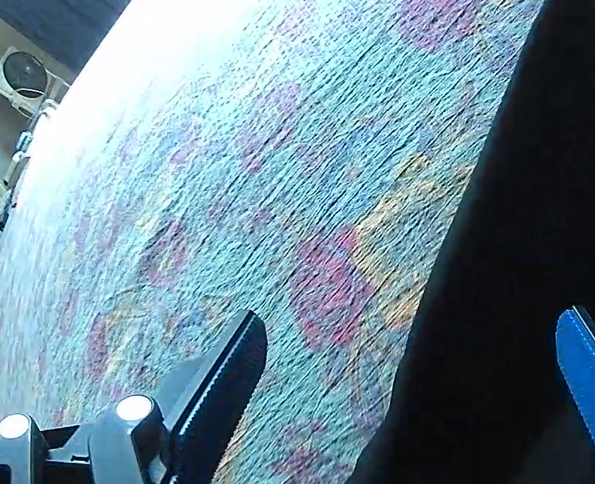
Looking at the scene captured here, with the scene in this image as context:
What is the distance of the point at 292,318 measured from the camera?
0.790 ft

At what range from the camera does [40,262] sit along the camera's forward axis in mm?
748

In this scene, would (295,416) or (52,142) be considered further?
(52,142)

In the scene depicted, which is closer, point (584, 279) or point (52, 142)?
point (584, 279)

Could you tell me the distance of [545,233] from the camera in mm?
134

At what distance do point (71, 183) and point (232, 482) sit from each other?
674 mm

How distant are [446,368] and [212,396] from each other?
0.281 feet

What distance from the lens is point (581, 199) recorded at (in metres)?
0.13

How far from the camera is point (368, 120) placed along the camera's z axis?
0.814 feet

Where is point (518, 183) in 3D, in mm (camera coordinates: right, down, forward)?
(71, -18, 135)

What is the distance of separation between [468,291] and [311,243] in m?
0.12

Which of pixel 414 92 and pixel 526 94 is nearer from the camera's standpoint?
pixel 526 94

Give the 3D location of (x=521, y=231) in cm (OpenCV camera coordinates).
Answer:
(7.1, -0.2, 13.6)

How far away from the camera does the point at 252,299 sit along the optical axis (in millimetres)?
268

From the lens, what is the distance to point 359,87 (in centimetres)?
26.2

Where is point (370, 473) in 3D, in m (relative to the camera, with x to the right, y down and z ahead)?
(0.022, 0.087, 0.156)

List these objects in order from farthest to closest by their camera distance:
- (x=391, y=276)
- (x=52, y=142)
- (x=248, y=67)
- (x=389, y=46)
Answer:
(x=52, y=142), (x=248, y=67), (x=389, y=46), (x=391, y=276)

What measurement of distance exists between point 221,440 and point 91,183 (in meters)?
0.62

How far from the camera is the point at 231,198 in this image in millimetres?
320

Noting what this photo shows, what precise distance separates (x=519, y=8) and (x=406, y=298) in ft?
0.54

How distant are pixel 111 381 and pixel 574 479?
366mm

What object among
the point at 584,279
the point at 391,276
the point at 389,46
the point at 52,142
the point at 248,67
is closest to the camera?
the point at 584,279

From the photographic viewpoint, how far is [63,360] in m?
0.49
